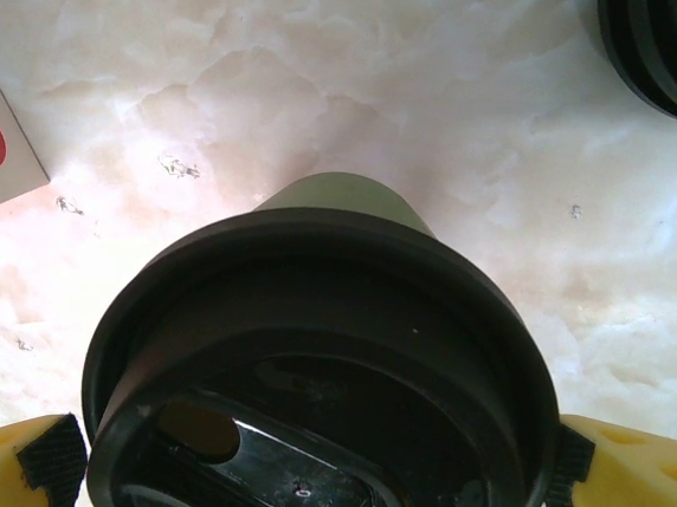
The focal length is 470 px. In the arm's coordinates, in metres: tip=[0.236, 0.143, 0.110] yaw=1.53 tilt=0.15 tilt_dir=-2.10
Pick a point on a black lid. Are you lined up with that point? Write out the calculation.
Black lid: pixel (318, 364)
Spot straight below the gripper: (309, 438)
Offset right in the picture ≈ 0.003 m
Offset up in the picture ≈ 0.029 m
Picture right, in the arm's axes = (cos(yaw), sin(yaw)) = (cos(1.53), sin(1.53)) = (0.041, 0.999)
Picture up, in the arm's axes = (-sin(yaw), cos(yaw)) = (-0.999, 0.041)
Move = offset right × picture right + offset up × picture up = 0.003 × (0.041, 0.999) + 0.029 × (-0.999, 0.041) = (-0.029, 0.004) m
Goal = tip + move = (0.236, 0.143) + (-0.029, 0.004) = (0.207, 0.147) m
Distance to move = √((-0.029)² + 0.004²) = 0.029 m
Lined up (within 0.02 m)? 0.029 ≥ 0.02, so no
